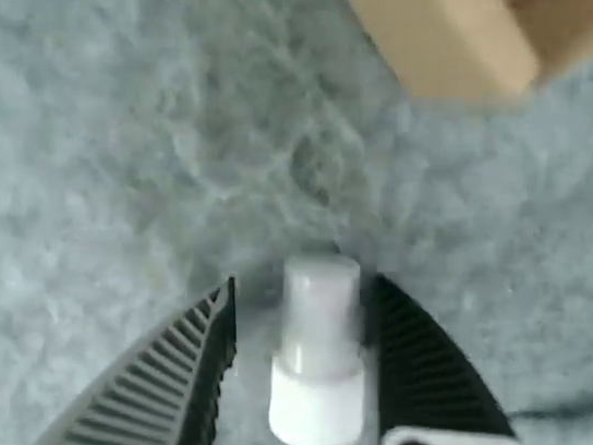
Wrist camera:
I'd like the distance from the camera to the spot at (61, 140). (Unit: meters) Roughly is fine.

Its depth is about 0.11 m.

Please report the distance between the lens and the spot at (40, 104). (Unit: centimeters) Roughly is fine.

11 cm, roughly.

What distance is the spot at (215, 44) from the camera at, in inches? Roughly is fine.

Looks like 4 in.

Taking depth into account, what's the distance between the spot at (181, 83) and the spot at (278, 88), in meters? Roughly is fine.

Straight line: 0.02 m.

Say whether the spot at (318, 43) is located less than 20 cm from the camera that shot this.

yes

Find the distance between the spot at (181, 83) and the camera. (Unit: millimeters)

Depth: 112 mm.

